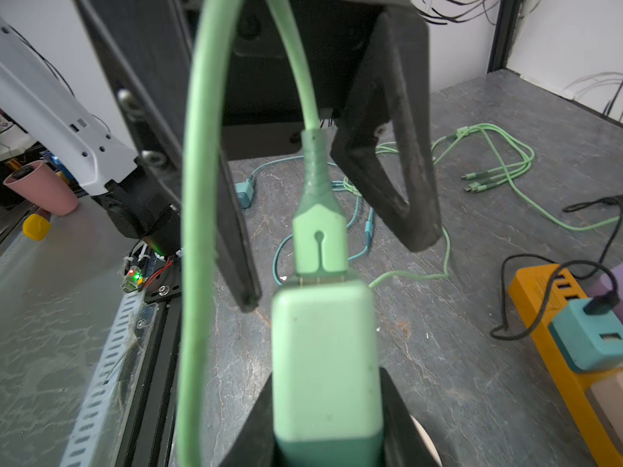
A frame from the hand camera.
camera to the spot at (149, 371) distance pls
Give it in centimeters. 34.7 cm.
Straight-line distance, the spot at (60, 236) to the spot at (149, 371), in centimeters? Around 47.3 cm, point to point.
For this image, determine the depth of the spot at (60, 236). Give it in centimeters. It's about 61.9 cm away.
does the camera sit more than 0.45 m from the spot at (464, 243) no
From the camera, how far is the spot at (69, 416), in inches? 13.2 in, roughly.
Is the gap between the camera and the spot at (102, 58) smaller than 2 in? no
